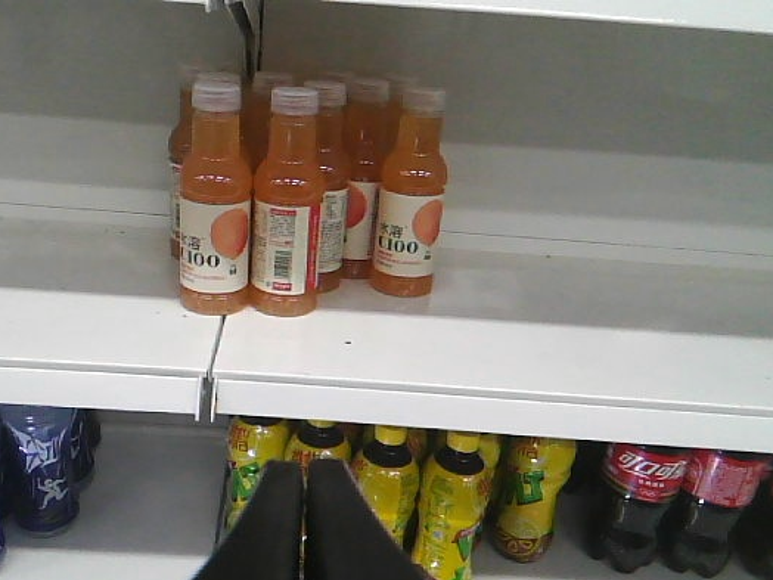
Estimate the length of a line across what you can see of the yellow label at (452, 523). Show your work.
Real size: about 5.4 cm
Edge pixels: (419, 517), (475, 528)
Size in pixels = sqrt((475 - 419)^2 + (528 - 517)^2) = 57 px
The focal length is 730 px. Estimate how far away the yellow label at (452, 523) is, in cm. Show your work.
Distance = focal length * real size / size in pixels = 730 * 5.4 / 57 = 69.2 cm
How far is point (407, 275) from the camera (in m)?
0.73
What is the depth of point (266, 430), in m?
0.74
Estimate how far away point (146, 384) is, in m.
0.57
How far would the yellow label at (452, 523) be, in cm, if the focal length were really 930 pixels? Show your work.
Distance = focal length * real size / size in pixels = 930 * 5.4 / 57 = 88.1 cm
